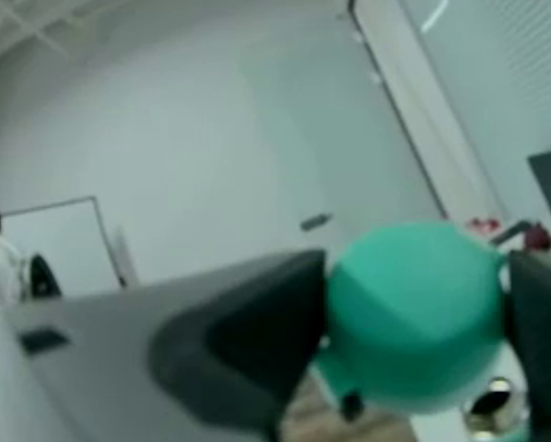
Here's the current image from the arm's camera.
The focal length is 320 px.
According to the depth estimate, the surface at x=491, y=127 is 0.86 m from the camera.
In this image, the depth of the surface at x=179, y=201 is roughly 2.63 m.
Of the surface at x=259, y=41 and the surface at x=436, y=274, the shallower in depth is the surface at x=436, y=274.
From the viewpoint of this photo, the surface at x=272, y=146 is 2.21 m away.
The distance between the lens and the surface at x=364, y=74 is 2.00 m.
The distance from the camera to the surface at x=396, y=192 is 2.06 m.
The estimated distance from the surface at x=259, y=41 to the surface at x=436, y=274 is 2.43 m.
